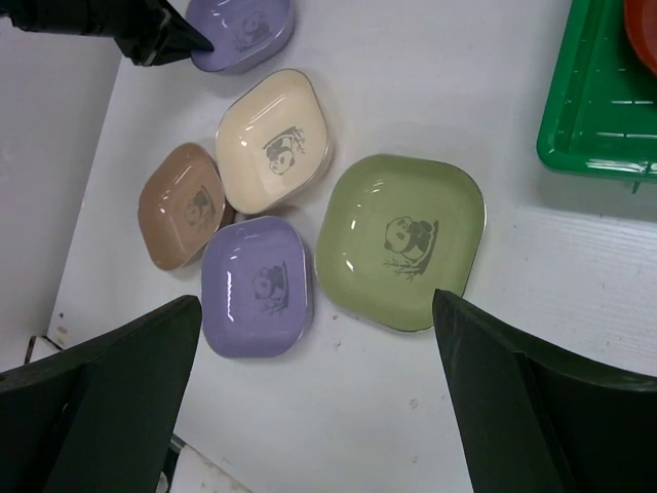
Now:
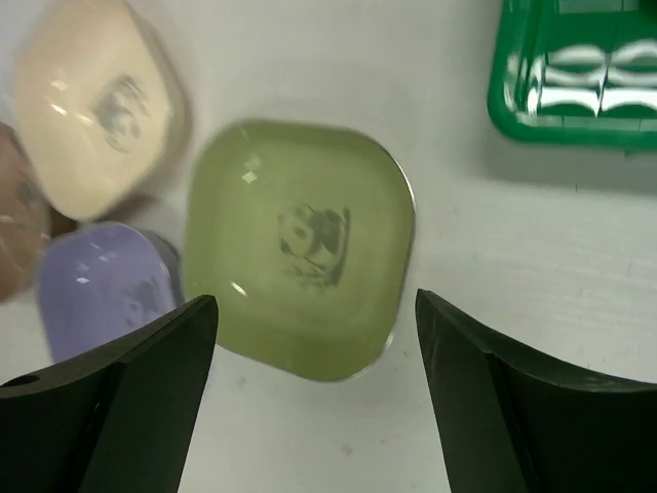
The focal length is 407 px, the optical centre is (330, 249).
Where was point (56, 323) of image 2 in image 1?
[208, 286]
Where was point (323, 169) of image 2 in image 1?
[424, 194]
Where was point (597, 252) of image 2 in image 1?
[616, 260]
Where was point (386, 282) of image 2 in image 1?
[459, 272]
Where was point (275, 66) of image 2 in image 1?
[399, 127]
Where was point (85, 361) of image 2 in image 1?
on the gripper
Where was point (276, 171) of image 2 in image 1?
[390, 193]
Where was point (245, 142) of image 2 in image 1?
[374, 170]
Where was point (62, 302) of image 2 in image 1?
[214, 273]
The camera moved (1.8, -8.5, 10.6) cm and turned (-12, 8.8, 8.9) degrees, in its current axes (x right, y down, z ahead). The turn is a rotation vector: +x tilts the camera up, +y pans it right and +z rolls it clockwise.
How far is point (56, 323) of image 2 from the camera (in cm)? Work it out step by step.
In image 1: (208, 286)
Lens distortion: small
Corrected for the turn = (208, 286) rotated by (12, -8.8, -8.9) degrees = (137, 225)
Parallax in y = 225 − 323 = -98 px
Pixels from centre = 225 − 249 = -24 px
Depth = (focal length × move down − pixels from centre × move ahead) ÷ parallax = (407 × (-8.5) − (-24) × 10.6) ÷ (-98) = (-3459.5 − (-254.4)) ÷ (-98) = -3205.1 ÷ (-98) = 32.7 cm
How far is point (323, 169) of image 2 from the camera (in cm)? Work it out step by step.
In image 1: (424, 194)
Lens distortion: small
Corrected for the turn = (424, 194) rotated by (12, -8.8, -8.9) degrees = (347, 96)
Parallax in y = 96 − 169 = -73 px
Pixels from centre = 96 − 249 = -153 px
Depth = (focal length × move down − pixels from centre × move ahead) ÷ parallax = (407 × (-8.5) − (-153) × 10.6) ÷ (-73) = (-3459.5 − (-1621.8)) ÷ (-73) = -1837.7 ÷ (-73) = 25.2 cm
